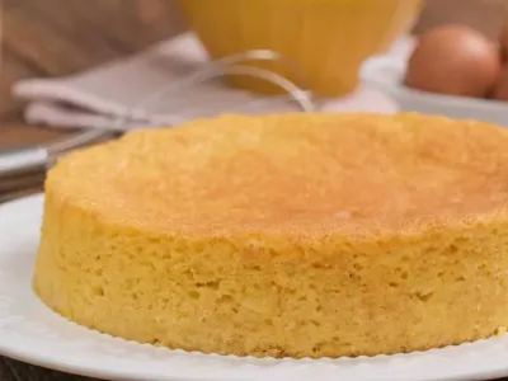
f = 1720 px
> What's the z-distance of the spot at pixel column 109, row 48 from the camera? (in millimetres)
It's about 1226 mm away.
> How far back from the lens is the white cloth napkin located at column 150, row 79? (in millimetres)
Around 1097 mm.
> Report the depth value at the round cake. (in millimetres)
I'd estimate 612 mm.
